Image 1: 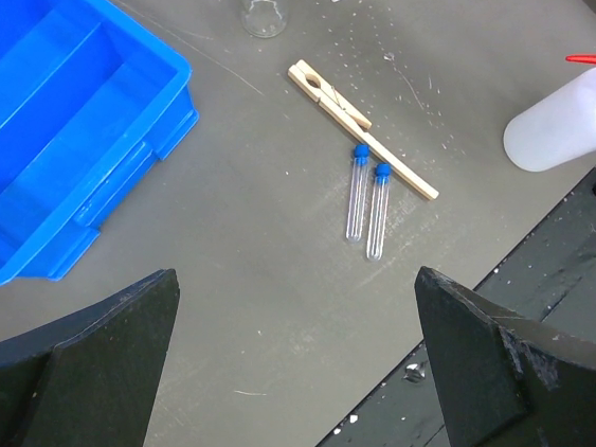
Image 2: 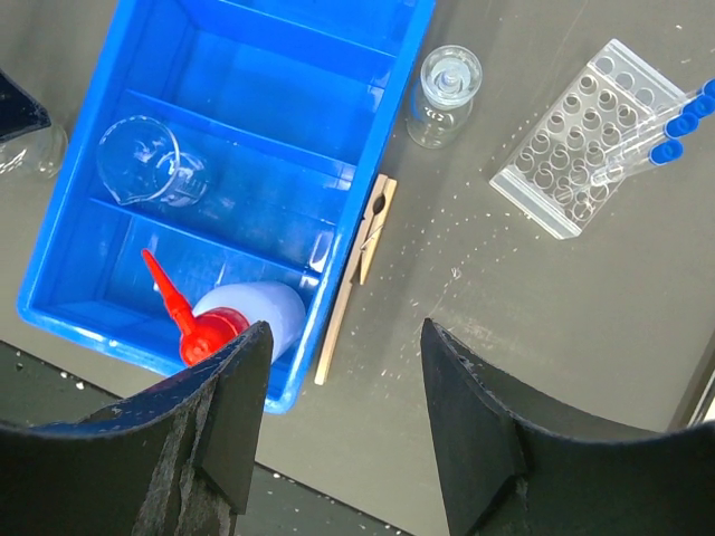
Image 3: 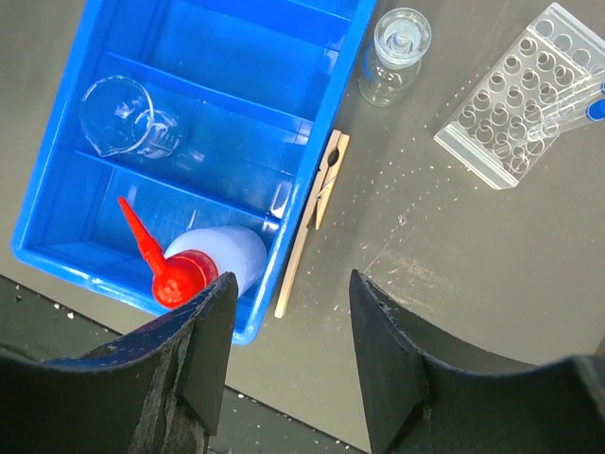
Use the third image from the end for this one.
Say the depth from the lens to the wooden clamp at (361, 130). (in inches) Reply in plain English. Somewhere near 14.8 inches.
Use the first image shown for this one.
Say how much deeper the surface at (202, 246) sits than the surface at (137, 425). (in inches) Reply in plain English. The surface at (202, 246) is 9.7 inches farther back.
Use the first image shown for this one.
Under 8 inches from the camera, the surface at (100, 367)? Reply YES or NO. YES
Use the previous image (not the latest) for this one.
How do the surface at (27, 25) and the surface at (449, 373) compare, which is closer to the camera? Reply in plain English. The surface at (449, 373), by the look of it.
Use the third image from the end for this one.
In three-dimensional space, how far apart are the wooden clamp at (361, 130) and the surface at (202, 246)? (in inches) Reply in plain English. About 6.9 inches.
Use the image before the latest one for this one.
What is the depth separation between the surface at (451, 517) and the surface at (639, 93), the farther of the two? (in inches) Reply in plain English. The surface at (639, 93) is farther by 8.8 inches.
